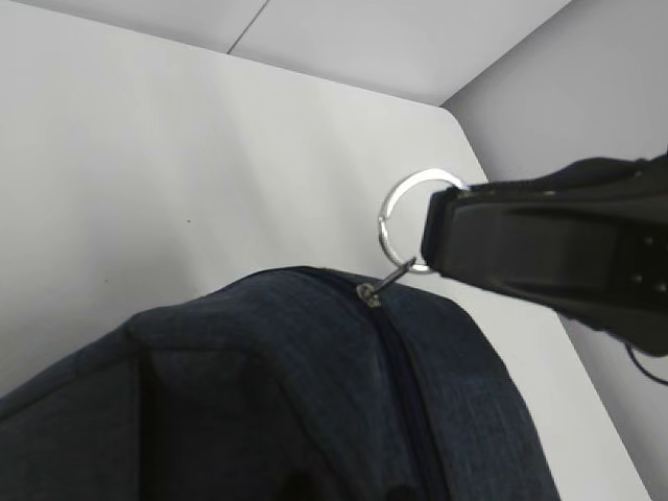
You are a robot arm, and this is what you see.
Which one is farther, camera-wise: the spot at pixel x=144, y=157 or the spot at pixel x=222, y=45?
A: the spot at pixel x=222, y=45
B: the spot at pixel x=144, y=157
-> A: the spot at pixel x=222, y=45
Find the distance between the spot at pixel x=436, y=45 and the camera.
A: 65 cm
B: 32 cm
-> A: 65 cm
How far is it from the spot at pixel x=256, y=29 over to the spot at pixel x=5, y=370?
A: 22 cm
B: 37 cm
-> B: 37 cm
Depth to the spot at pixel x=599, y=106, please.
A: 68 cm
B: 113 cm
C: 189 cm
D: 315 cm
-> A: 68 cm
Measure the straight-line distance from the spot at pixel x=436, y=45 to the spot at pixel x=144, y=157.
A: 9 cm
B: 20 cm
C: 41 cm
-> C: 41 cm
